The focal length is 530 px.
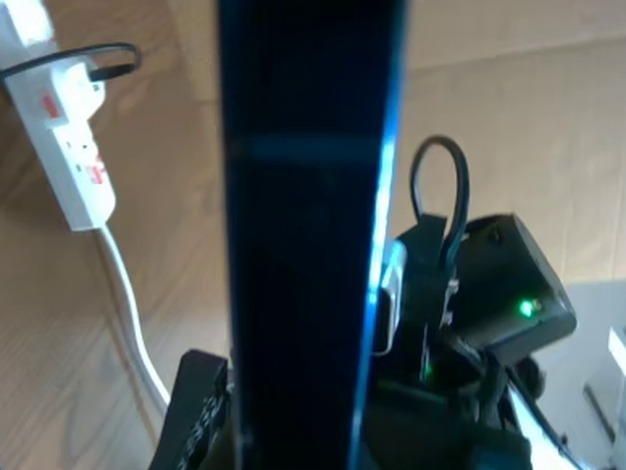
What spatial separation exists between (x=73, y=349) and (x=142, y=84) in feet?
1.201

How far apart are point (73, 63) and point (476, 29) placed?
1.904 ft

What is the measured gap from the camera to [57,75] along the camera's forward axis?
1.292ft

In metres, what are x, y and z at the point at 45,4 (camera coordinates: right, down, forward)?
(-0.252, -0.217, 0.484)

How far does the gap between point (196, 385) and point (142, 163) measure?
49.6 centimetres

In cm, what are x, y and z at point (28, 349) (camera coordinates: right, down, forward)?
(-22.7, 9.1, 40.5)

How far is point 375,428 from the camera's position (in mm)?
204

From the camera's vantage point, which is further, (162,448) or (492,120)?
(492,120)

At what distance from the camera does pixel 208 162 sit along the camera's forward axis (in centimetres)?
91.0

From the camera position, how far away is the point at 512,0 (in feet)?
2.449

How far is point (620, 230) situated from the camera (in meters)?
0.895

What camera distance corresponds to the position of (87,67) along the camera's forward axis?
42.9 cm

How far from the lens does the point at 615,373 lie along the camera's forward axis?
4045 mm

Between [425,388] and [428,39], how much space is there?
677mm

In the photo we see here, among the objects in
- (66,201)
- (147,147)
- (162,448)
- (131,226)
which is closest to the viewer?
(162,448)

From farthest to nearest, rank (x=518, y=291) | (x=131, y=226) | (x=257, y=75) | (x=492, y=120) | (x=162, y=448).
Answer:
1. (x=492, y=120)
2. (x=131, y=226)
3. (x=518, y=291)
4. (x=162, y=448)
5. (x=257, y=75)

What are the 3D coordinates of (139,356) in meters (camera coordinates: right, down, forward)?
(-0.196, 0.137, 0.582)

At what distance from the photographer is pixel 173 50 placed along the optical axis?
803mm

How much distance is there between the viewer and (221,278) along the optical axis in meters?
0.906

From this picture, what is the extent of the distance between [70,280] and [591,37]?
749mm

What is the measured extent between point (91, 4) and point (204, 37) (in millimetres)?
284

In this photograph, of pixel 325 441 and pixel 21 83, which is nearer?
pixel 325 441

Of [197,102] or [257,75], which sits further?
[197,102]
